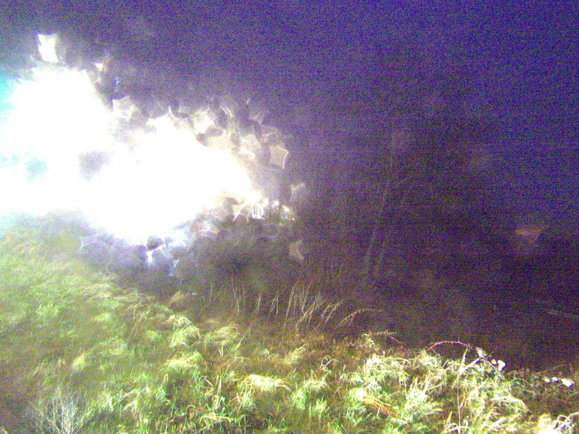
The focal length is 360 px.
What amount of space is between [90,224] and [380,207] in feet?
61.5

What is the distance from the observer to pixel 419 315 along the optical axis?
845 inches

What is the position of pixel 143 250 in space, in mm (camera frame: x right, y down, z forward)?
(-8710, 1913, 21048)

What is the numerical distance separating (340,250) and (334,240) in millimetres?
1966

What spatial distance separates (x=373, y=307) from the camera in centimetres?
2163

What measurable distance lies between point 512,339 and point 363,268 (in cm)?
982

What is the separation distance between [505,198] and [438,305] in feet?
27.6

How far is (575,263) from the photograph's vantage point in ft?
228

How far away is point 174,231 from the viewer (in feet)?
107

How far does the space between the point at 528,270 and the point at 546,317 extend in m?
51.6

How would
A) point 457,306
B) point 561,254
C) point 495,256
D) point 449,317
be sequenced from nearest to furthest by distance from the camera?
point 449,317 < point 457,306 < point 495,256 < point 561,254

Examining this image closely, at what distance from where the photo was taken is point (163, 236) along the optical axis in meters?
27.7

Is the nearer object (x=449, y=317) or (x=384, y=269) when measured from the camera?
(x=449, y=317)

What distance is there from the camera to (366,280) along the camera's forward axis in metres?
25.7

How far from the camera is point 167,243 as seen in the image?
2623cm

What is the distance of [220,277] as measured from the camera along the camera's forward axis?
1012 inches

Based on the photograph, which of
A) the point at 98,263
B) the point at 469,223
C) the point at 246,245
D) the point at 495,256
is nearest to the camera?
the point at 98,263

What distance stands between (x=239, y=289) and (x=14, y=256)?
55.4 ft

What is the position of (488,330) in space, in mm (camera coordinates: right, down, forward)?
(11835, 6496, 21261)

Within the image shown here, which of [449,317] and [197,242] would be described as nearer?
[449,317]

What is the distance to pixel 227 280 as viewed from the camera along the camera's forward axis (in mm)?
25585

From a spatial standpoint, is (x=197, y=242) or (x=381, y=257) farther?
(x=197, y=242)

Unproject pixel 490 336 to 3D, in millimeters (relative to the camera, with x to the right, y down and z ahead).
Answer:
(11768, 6711, 20883)
